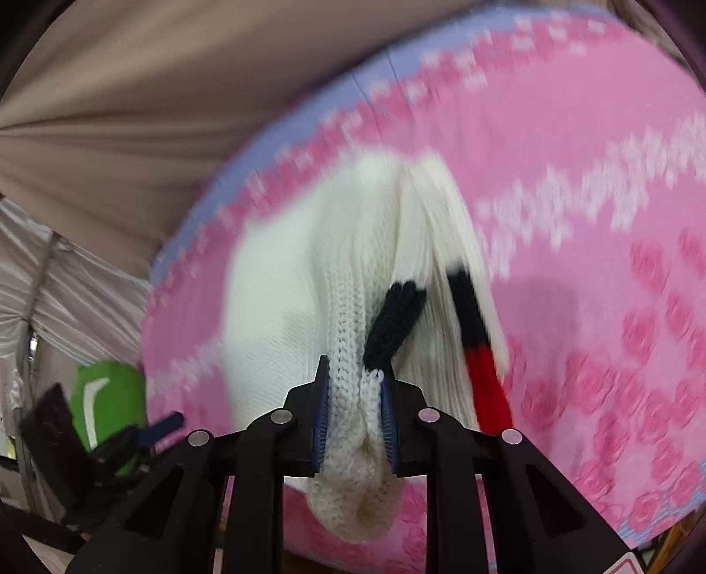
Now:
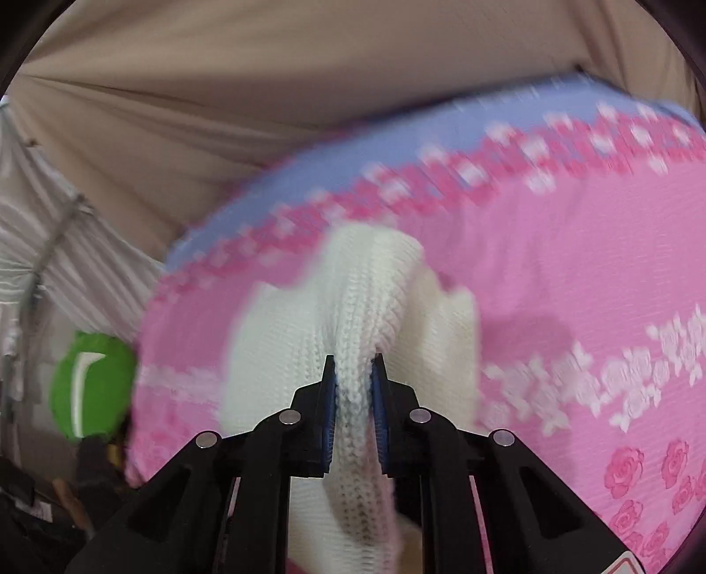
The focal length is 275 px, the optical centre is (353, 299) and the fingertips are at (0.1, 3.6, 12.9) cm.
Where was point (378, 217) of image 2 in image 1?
[344, 147]
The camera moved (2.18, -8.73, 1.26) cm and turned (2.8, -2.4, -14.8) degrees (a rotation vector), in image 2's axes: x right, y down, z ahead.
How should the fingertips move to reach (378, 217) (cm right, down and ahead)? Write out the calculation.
In image 1: (344, 147)
Lens distortion: too large to triangulate
Estimated depth ~ 34.1 cm
Right of the camera ~ 3.2 cm
Down from the camera ~ -10.4 cm
From the fingertips = (right, down, depth) - fingertips = (3.2, -10.4, 34.1) - (0.1, 3.6, 12.9) = (3.1, -14.0, 21.2) cm
Between the fingers? no
